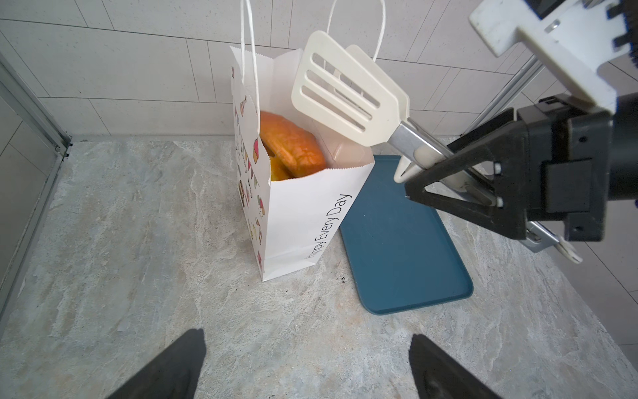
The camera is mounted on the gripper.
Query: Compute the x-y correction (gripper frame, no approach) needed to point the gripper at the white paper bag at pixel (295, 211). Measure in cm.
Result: left 1.2 centimetres, then down 2.4 centimetres
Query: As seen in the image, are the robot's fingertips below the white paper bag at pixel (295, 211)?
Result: yes
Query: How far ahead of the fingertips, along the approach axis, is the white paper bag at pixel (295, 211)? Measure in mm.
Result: 161 millimetres
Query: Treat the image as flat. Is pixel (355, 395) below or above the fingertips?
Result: below
